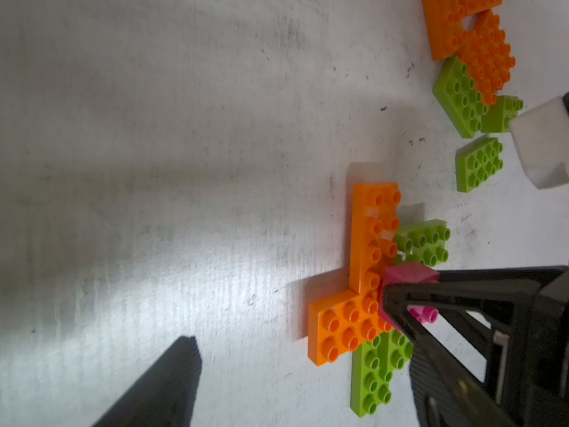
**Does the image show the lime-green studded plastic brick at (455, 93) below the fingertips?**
no

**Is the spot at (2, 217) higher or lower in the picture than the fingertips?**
higher

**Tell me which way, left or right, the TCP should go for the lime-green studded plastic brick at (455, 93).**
right

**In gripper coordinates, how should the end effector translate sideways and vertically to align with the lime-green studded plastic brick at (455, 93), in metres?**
0.114 m right; 0.045 m up

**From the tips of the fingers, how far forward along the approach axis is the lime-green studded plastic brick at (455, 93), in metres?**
0.166 m

